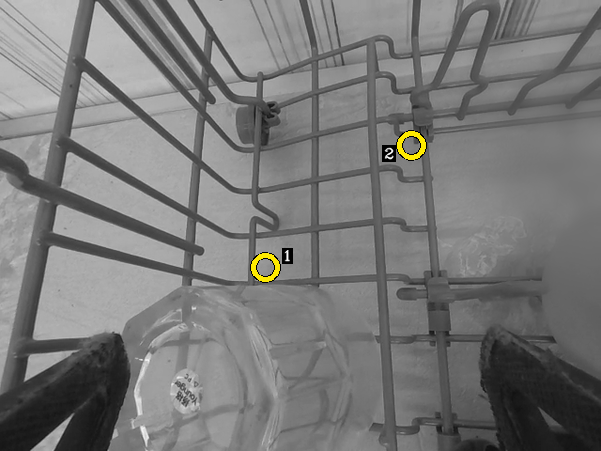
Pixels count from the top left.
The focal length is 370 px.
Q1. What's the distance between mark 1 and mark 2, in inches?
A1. 5.1 in.

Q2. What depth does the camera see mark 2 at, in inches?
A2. 9.7 in.

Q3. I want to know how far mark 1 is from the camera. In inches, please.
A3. 10.0 in.

